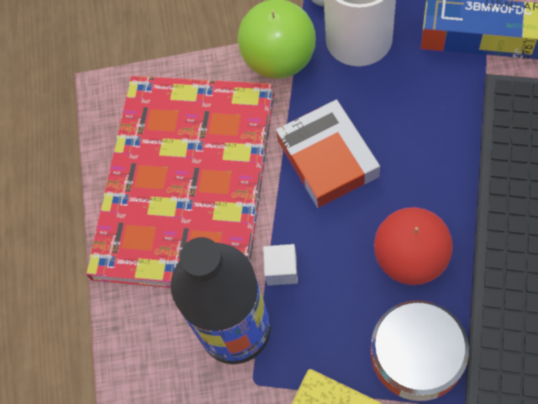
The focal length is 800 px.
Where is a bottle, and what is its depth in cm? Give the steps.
Location: (221, 300)
Edges: (181, 313), (259, 287)
Apparent span = sqrt((259 - 181)^2 + (313 - 287)^2) = 82 px
Physical span ≈ 6.5 cm
Distance = focal length * physical span / apparent span = 800 * 6.5 / 82 = 63.4 cm
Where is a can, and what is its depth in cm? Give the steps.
Location: (419, 350)
Edges: (371, 350), (468, 350)
Apparent span = 468 - 371 = 97 px
Physical span ≈ 8.5 cm
Distance = focal length * physical span / apparent span = 800 * 8.5 / 97 = 70.1 cm
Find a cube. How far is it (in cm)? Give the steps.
Location: (280, 264)
Edges: (279, 246), (281, 284)
Apparent span = sqrt((281 - 279)^2 + (284 - 246)^2) = 38 px
Physical span ≈ 3.7 cm
Distance = focal length * physical span / apparent span = 800 * 3.7 / 38 = 77.9 cm
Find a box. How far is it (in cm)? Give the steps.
Location: (328, 153)
Edges: (306, 115), (351, 190)
Apparent span = sqrt((351 - 306)^2 + (190 - 115)^2) = 87 px
Physical span ≈ 9.1 cm
Distance = focal length * physical span / apparent span = 800 * 9.1 / 87 = 83.7 cm
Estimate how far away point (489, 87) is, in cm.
83.2
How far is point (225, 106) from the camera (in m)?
0.846
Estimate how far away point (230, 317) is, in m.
0.625
